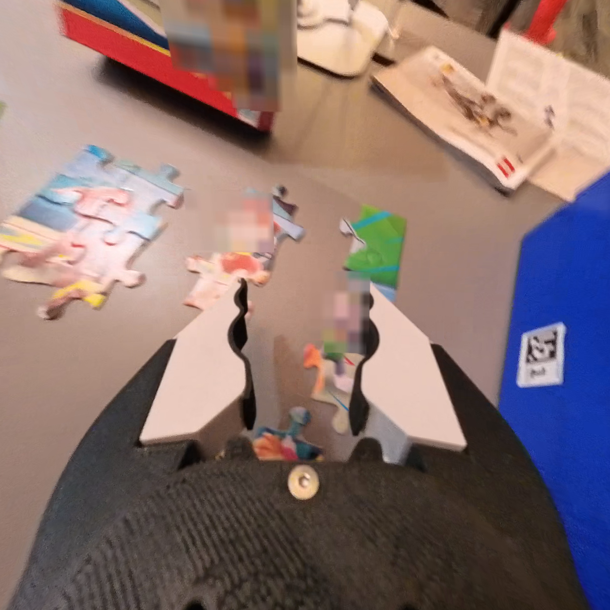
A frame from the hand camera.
Query: Depth of the spot at pixel 373,580 from the viewer? Give it in centimeters.
Result: ~4 cm.
Query: How much more remote from the camera is the spot at pixel 388,251 than the spot at pixel 8,505? Give it in centimeters.
Result: ~9 cm.
Query: The spot at pixel 470,285 or the spot at pixel 336,448: which one is nearer the camera?
Result: The spot at pixel 336,448.
